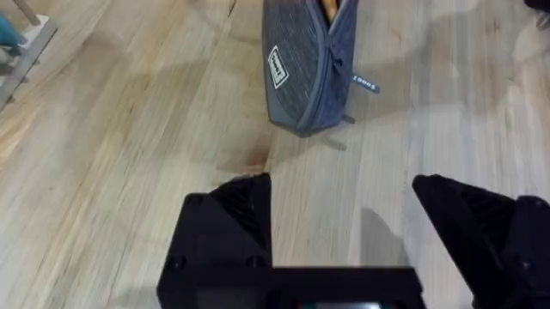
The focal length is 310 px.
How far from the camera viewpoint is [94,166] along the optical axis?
0.289 meters

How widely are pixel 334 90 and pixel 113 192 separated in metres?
0.219

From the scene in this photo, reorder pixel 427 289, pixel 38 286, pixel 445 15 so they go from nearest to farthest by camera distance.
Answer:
pixel 38 286 < pixel 427 289 < pixel 445 15

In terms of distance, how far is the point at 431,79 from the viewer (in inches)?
14.49

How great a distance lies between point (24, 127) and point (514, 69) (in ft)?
1.797

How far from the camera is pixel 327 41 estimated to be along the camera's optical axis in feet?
0.835

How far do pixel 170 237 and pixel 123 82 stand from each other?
17.2 cm

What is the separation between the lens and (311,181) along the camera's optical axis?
0.302 m

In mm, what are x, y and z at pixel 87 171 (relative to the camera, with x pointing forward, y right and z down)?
(287, -170, 13)

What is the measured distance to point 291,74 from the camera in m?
0.284

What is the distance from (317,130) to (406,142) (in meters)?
0.096

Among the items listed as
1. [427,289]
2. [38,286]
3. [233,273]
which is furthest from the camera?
[427,289]

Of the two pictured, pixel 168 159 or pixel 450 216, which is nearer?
pixel 450 216

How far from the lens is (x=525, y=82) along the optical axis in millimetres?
379

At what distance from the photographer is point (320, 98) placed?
268mm

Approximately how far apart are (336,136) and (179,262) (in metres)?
0.249

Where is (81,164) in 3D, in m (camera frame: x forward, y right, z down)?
(0.289, -0.177, 0.006)

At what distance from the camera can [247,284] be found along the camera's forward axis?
9.0 centimetres

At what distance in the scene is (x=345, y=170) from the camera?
31.1cm

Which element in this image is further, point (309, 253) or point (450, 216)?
point (309, 253)

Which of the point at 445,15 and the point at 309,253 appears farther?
the point at 445,15

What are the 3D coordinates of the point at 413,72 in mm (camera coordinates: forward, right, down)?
(369, 167, -100)

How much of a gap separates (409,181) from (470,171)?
0.228 feet
